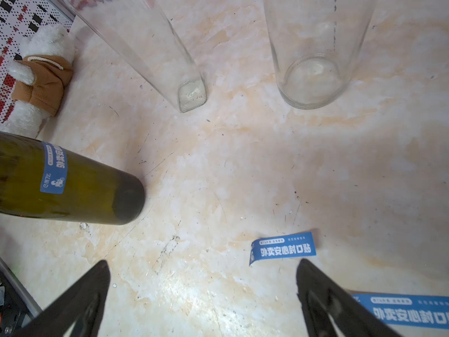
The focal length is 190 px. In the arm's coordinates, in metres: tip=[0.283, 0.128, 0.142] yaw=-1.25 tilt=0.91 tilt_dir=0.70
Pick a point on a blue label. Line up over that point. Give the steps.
Blue label: at (53, 169)
Going straight down, the gripper lands at: (251, 256)
Gap right in the image ≈ -0.164 m
Gap up in the image ≈ 0.075 m
Image right, in the arm's axes = (cos(yaw), sin(yaw)) = (cos(-1.25), sin(-1.25)) = (0.315, -0.949)
Image up, in the arm's axes = (-sin(yaw), cos(yaw)) = (0.949, 0.315)
Move = gap right × image right + gap up × image up = -0.164 × (0.315, -0.949) + 0.075 × (0.949, 0.315) = (0.020, 0.179) m
Target = tip + move = (0.283, 0.128) + (0.020, 0.179) = (0.303, 0.307) m
Distance to move = √(0.020² + 0.179²) = 0.180 m
Lined up already (within 0.02 m)? 0.180 ≥ 0.02, so no
